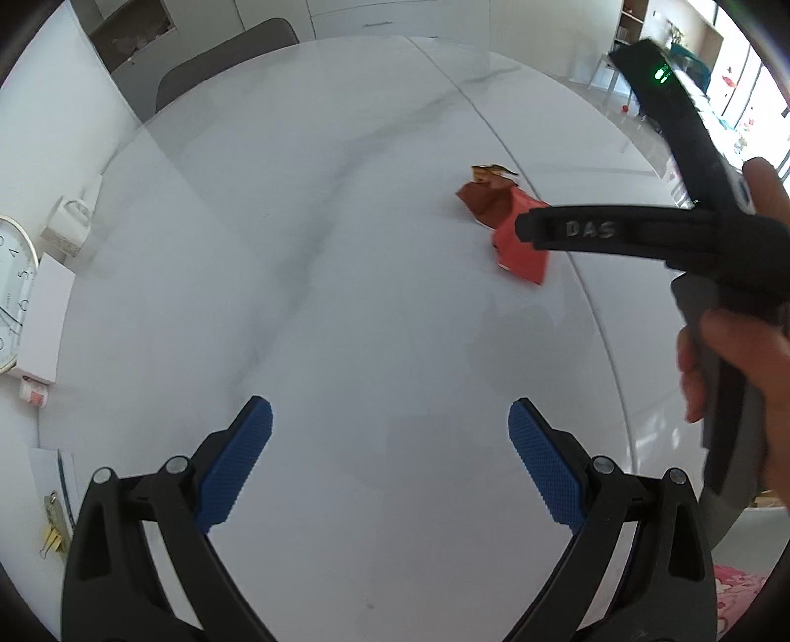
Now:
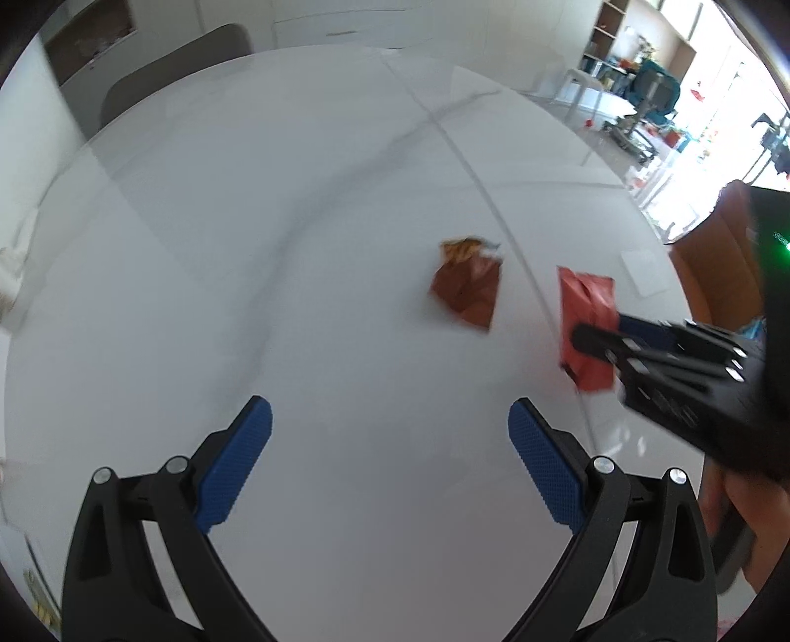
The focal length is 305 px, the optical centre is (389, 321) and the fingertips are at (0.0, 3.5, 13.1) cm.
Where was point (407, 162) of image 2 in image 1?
[435, 125]
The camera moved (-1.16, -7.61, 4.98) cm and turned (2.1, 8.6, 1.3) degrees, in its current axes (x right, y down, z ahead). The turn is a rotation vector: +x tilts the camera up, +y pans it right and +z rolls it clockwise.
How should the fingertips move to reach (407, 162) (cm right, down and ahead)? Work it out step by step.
In image 1: (435, 125)
Lens distortion: too large to triangulate
Estimated depth ≈ 26.8 cm
Right of the camera ≈ 1.7 cm
Down from the camera ≈ -15.5 cm
From the fingertips = (right, down, depth) - fingertips = (1.7, -15.5, 26.8) - (0.0, 3.5, 13.1) = (1.7, -19.0, 13.7) cm
Between the fingers? no
